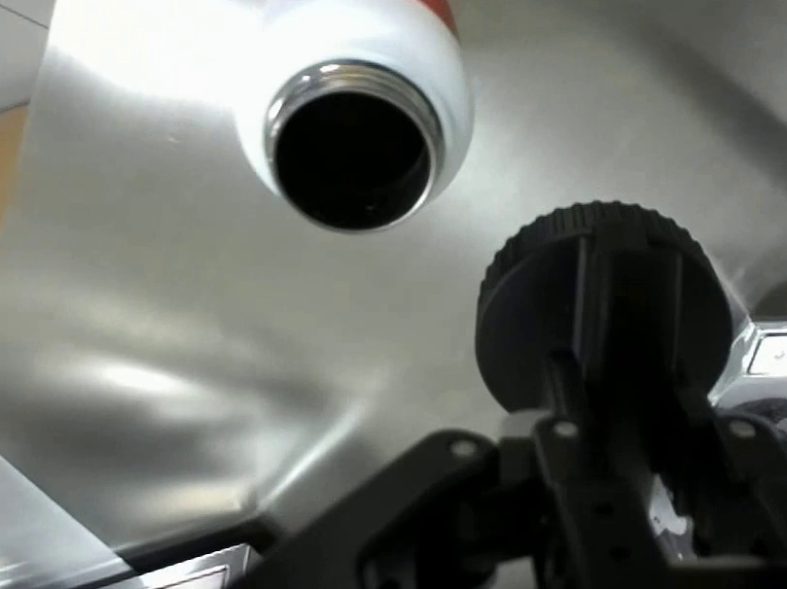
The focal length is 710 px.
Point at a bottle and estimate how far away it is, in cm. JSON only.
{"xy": [354, 109], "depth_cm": 24.5}
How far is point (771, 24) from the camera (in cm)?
47.4
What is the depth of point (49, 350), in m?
0.575
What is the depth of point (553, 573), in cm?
10.3
